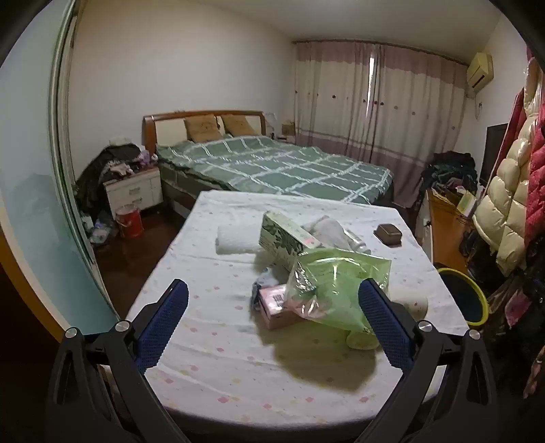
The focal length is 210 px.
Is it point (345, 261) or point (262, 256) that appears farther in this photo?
point (262, 256)

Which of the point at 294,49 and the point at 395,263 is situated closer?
the point at 395,263

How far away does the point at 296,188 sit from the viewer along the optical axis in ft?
4.12

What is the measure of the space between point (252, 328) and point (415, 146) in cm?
317.0

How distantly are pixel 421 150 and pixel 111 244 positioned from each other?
383.1 centimetres

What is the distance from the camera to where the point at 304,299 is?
0.773 feet

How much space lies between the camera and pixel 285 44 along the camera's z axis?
2685 mm

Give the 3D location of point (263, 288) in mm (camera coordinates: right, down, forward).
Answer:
(-10, 93, 296)

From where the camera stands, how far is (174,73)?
175.7 centimetres

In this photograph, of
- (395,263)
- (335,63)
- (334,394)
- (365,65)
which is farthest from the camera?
(335,63)

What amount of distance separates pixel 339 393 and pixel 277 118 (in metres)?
3.77

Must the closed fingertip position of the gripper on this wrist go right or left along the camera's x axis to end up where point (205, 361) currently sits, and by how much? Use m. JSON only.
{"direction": "left", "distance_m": 0.081}

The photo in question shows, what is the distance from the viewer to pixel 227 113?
8.237ft

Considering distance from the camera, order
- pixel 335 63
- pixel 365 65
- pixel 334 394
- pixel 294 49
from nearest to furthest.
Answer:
1. pixel 334 394
2. pixel 365 65
3. pixel 335 63
4. pixel 294 49

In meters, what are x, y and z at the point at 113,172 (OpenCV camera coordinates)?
(-1.367, -0.450, 1.413)

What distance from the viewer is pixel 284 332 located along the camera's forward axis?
263mm

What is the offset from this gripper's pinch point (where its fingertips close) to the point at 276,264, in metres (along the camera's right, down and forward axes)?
(0.011, 0.037, 0.242)

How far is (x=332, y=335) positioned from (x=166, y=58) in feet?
8.94

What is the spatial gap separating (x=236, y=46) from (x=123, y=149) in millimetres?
2123

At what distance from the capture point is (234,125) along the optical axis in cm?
252.6

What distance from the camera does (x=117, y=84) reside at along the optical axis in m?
1.33

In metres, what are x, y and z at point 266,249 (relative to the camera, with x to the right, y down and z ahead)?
(-0.007, 0.048, 0.399)

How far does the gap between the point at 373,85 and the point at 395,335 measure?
135.47 inches

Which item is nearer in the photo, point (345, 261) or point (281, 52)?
point (345, 261)

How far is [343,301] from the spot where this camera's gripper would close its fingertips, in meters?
0.14

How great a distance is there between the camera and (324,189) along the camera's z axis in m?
1.25

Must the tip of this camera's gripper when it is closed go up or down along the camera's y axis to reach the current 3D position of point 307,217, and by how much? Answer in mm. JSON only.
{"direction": "up", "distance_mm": 53}
